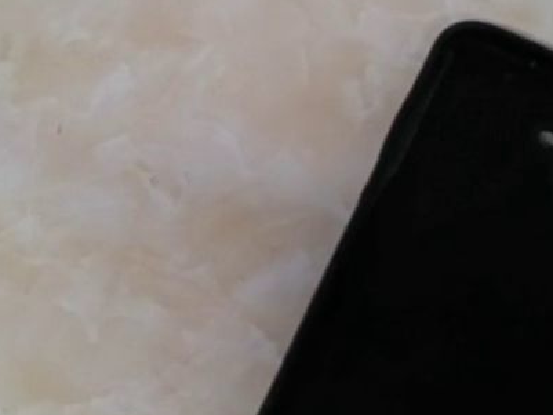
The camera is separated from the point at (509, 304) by 0.191 m.
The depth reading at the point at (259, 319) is 0.198 m.
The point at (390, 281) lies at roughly 0.195 m from the camera.
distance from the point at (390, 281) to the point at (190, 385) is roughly 0.063 m
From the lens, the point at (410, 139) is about 0.207 m away.
